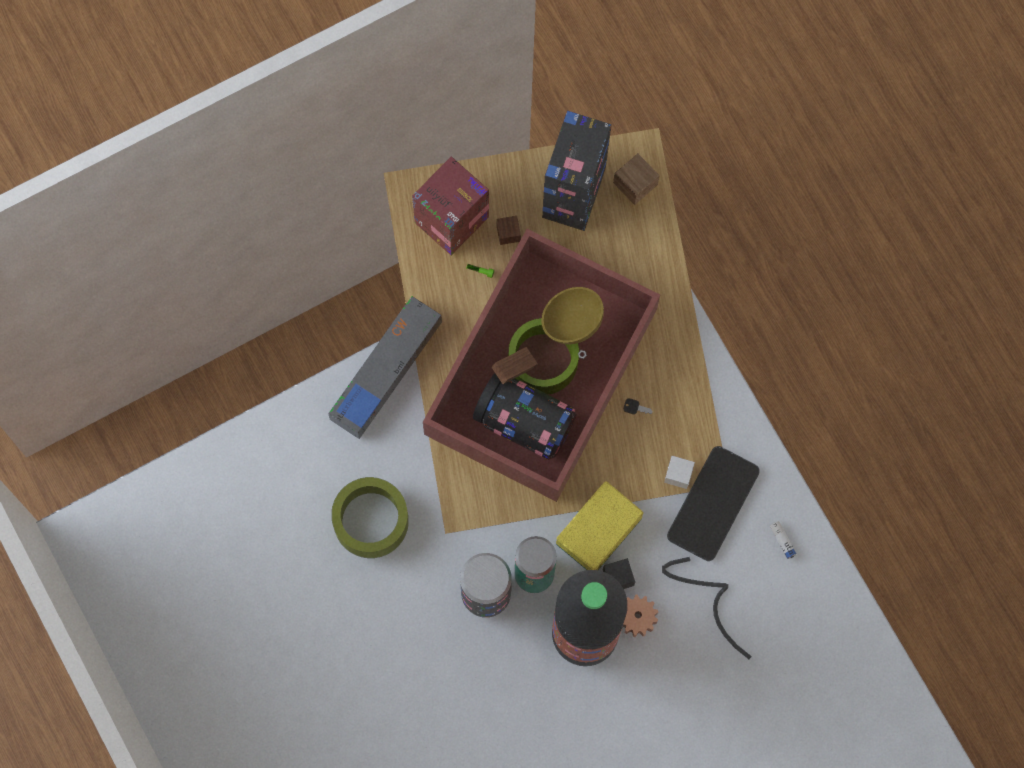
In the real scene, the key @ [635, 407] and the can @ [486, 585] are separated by 0.35 m, point to point.
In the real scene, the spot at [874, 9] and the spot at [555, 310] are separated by 1.32 m, point to point.
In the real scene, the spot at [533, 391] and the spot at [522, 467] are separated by 0.11 m, point to point.
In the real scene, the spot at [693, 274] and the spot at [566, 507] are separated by 1.03 m, point to point.
